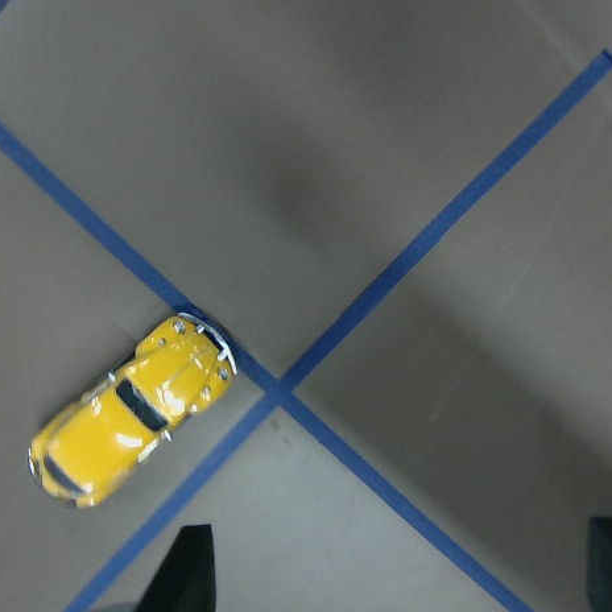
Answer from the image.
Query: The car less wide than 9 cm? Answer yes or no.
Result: yes
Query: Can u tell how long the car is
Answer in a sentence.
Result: My estimate is 12 cm.
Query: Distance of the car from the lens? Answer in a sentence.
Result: That's 29 cm.
